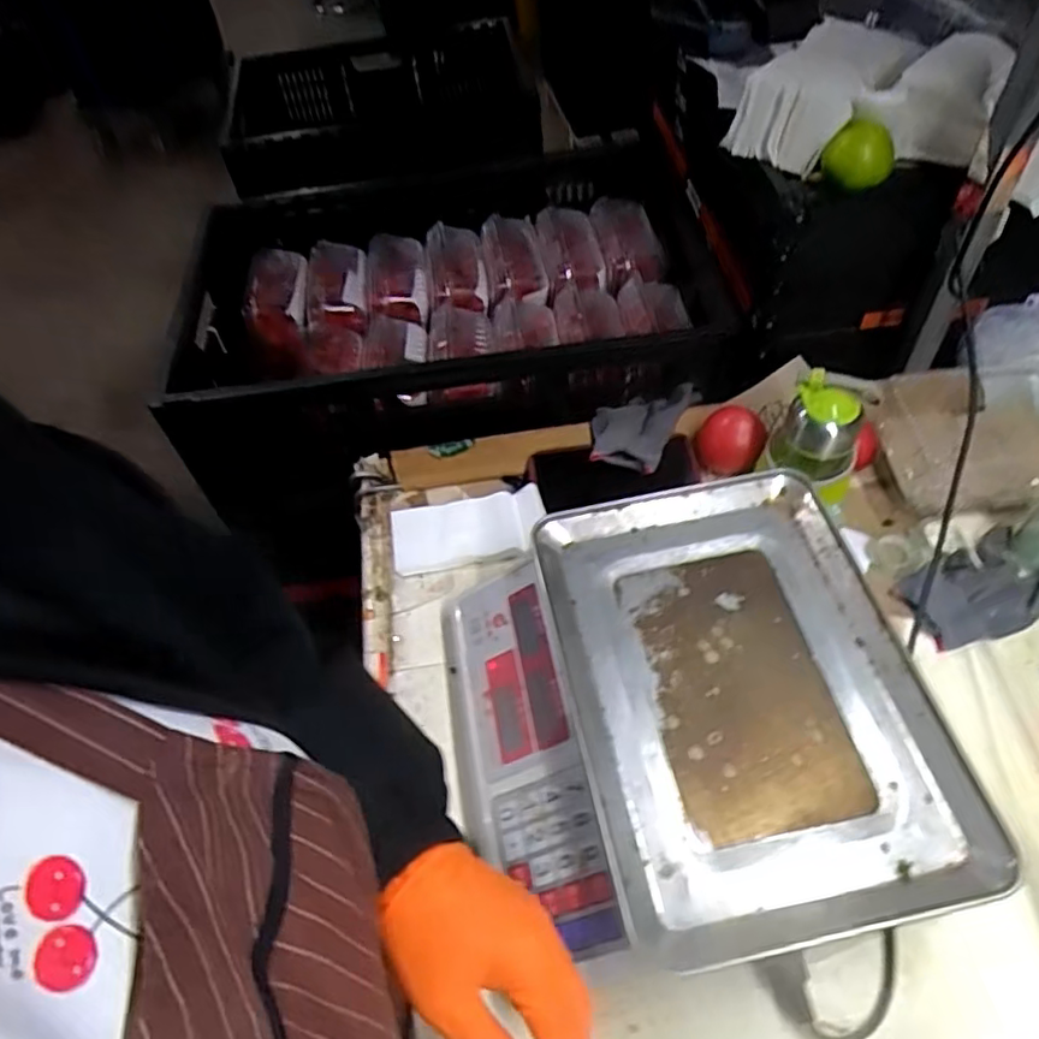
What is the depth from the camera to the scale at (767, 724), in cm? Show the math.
Opposite edges: (463, 819), (932, 698)
True span across the view ~ 36.5 cm
Apparent span = sqrt((932 - 463)**2 + (819 - 698)**2) = 484 px
Focal length ~ 720 px
Distance = focal length * true span / apparent span = 720 * 36.5 / 484 = 54.3 cm
